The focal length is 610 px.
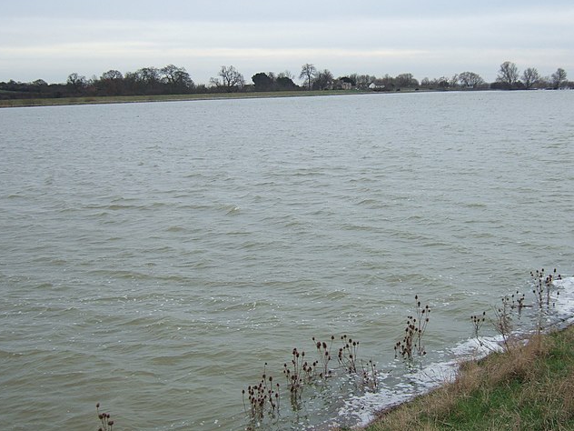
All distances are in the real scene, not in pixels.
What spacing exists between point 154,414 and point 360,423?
104 inches

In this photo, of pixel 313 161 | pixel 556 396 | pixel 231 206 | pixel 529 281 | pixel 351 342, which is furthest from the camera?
pixel 313 161

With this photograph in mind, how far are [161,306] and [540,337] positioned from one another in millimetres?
6658

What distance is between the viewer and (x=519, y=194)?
20.5m

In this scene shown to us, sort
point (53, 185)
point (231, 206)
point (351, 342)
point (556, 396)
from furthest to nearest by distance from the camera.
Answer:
point (53, 185) > point (231, 206) > point (351, 342) > point (556, 396)

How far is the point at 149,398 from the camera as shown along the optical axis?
8.11m

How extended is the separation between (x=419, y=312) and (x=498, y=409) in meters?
4.52

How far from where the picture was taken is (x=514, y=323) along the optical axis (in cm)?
971

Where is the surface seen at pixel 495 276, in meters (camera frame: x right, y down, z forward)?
(4.22, 1.24, 12.08)

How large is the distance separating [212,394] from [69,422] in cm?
180

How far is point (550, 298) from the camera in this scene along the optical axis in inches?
420

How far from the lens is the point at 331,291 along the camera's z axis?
1171 cm

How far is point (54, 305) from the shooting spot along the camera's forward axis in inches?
455

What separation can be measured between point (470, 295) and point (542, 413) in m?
5.76

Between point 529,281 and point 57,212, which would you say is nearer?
point 529,281

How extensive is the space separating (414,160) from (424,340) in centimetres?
2282

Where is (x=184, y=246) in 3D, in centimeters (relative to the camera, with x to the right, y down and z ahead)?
(-259, 80, 1553)

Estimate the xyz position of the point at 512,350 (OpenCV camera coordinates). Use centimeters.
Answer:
(290, 173, 766)

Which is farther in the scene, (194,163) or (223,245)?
(194,163)

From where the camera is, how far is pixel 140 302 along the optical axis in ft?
37.9

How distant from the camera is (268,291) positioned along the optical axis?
11946 millimetres

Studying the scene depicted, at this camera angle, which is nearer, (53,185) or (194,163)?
(53,185)

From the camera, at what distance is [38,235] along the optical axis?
17.3m
